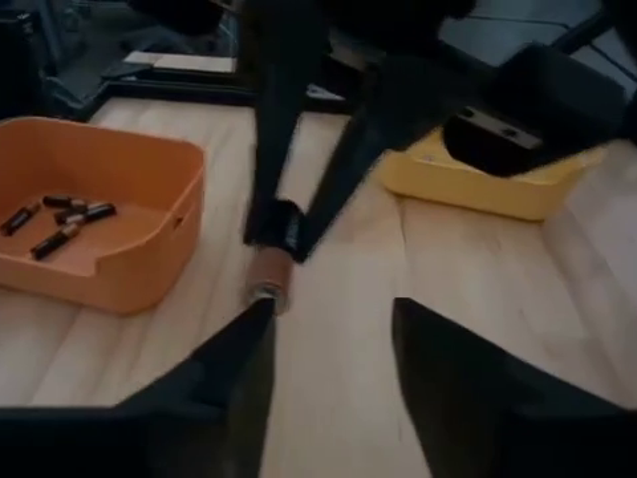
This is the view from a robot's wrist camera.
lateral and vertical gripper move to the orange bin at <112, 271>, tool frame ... 12.6 cm to the left, 5.6 cm down.
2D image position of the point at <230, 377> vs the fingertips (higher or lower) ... Lower.
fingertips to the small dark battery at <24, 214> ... 38.0 cm.
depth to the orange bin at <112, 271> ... 27.6 cm.
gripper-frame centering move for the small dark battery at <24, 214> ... 25.5 cm to the left, 5.3 cm down.
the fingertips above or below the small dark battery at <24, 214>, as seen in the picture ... Below.
